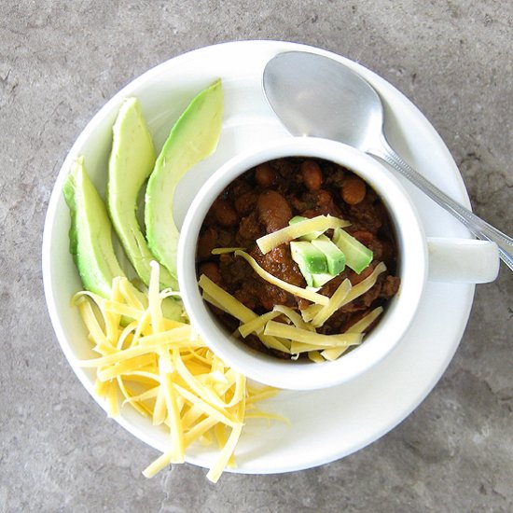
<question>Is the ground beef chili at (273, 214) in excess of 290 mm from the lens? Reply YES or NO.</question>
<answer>YES</answer>
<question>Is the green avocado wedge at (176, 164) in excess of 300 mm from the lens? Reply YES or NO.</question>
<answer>YES</answer>
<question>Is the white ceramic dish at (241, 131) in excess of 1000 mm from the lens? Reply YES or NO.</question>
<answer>NO</answer>
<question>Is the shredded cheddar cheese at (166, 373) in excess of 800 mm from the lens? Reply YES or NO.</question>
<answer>NO</answer>
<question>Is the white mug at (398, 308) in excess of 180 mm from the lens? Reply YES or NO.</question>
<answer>YES</answer>
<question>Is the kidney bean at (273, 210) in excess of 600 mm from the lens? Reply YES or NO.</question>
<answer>NO</answer>
